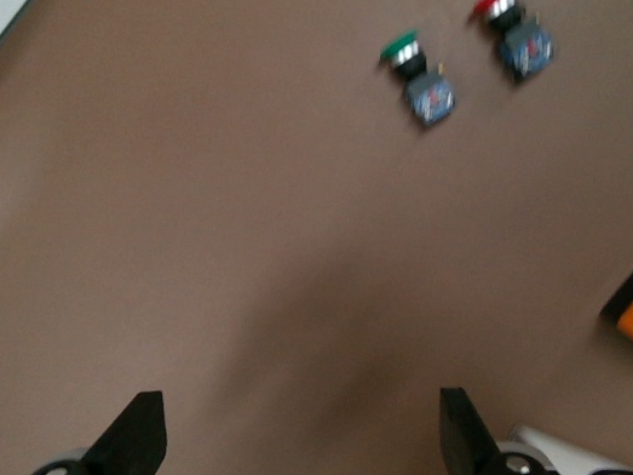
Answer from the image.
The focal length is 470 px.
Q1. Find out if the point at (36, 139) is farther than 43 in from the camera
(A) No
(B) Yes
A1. (A) No

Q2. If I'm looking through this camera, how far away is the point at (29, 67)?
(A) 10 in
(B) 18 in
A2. (B) 18 in

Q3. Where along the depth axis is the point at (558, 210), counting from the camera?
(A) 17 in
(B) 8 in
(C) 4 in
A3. (A) 17 in

